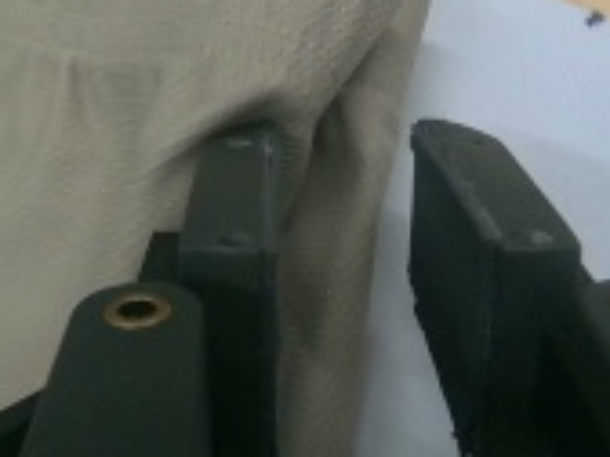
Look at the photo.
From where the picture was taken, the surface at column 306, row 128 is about 112 mm away.
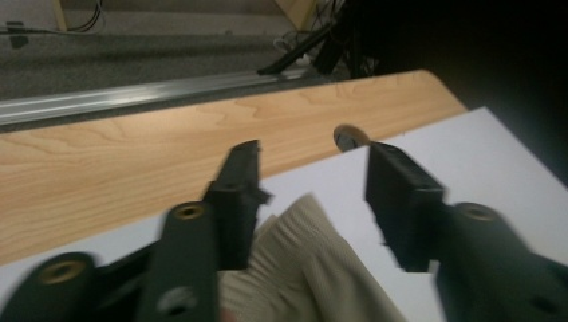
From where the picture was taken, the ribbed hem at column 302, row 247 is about 201 mm away.
